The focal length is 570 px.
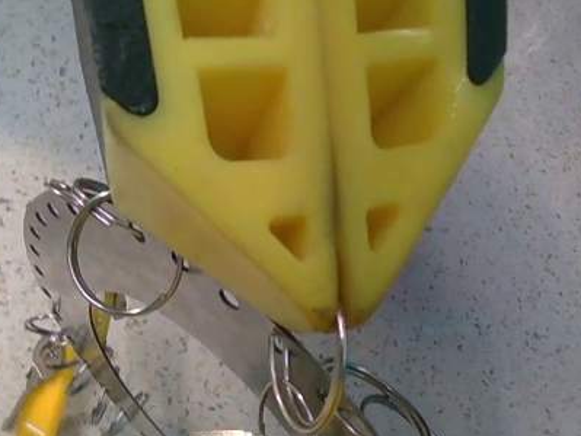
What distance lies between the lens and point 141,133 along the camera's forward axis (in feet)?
0.200

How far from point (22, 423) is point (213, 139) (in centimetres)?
18.0

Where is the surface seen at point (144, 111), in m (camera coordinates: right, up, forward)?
(-0.015, 0.011, 0.060)

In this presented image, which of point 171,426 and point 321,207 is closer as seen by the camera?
point 321,207

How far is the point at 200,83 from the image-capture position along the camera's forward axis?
0.064 m

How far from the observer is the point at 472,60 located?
7.4 cm

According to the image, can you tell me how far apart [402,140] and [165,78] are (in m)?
0.034

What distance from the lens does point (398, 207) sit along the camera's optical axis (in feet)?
0.241

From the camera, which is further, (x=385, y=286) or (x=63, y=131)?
(x=63, y=131)

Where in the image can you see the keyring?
(216,318)

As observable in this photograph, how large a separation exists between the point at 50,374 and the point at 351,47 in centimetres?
19.3

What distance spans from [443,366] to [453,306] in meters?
0.037

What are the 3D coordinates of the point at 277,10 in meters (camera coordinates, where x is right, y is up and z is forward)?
(-0.002, 0.023, 0.065)

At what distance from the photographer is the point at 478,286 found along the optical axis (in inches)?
12.96

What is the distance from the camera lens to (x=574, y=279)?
359mm

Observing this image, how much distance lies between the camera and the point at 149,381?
237mm

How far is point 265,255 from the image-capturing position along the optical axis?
67 millimetres

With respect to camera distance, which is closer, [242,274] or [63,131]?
[242,274]
